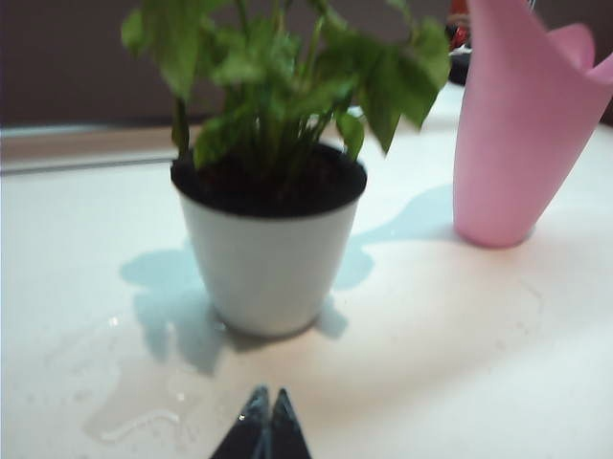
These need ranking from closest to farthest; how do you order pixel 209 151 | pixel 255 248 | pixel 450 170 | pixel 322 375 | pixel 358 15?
pixel 209 151, pixel 255 248, pixel 322 375, pixel 450 170, pixel 358 15

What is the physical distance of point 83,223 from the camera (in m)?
0.453

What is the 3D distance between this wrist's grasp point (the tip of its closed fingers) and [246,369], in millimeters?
226

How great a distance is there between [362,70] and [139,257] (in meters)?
0.282

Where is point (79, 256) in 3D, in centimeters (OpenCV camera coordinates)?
(-21.8, 2.4, 40.5)

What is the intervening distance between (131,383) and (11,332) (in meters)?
0.109

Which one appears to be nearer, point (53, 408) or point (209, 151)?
point (209, 151)

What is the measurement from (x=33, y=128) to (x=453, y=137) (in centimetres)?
67.1

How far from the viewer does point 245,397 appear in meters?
0.290

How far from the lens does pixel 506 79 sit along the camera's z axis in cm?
35.4

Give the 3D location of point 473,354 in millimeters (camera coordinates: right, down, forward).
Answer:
(123, 96, 339)

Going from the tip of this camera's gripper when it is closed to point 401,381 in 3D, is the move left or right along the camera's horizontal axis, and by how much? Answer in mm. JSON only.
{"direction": "right", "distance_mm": 72}

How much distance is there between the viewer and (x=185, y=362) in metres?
0.311

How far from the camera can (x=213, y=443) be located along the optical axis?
0.262m

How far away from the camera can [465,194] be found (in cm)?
45.0

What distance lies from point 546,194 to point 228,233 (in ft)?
1.075

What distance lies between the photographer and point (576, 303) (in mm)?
402

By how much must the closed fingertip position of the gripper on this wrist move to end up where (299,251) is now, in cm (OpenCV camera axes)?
(0.0, -2.5, 17.8)

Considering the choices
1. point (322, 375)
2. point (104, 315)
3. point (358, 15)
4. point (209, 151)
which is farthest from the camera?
point (358, 15)

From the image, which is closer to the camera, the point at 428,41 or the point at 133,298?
the point at 428,41

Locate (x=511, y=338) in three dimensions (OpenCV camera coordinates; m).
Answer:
(0.161, 0.088, 0.356)

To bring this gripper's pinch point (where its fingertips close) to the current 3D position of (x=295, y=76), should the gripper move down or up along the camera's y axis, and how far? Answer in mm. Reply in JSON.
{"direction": "up", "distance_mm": 118}

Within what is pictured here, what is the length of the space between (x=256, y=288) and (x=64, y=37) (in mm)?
515

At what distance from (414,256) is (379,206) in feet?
0.355

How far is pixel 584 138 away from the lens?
0.387 m

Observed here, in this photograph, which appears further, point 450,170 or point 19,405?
point 450,170

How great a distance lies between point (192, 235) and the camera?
292 mm
